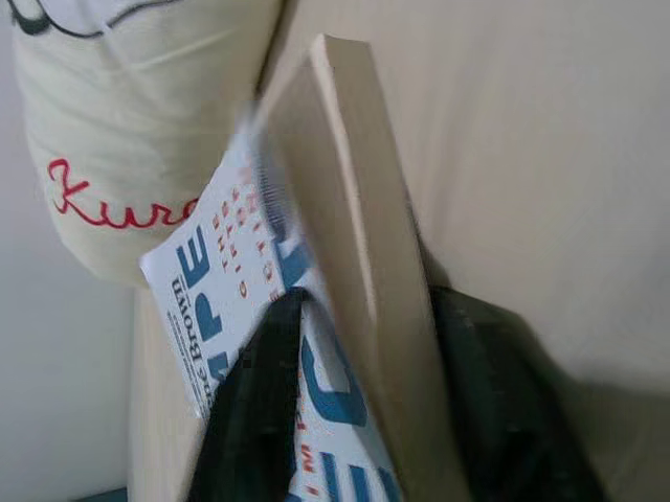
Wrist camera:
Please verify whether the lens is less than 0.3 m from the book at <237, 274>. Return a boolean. True
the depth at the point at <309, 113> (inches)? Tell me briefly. Seen from the camera, the point at <309, 113> lies at a depth of 4.7 in.
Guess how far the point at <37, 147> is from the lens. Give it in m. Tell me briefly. The point at <37, 147> appears at a camera distance of 0.236 m.
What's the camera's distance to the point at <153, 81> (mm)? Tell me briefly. The distance from the camera to the point at <153, 81> is 190 mm.
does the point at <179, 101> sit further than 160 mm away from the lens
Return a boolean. True
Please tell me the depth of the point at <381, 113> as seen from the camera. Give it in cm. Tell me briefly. Looking through the camera, the point at <381, 113> is about 10.8 cm away.
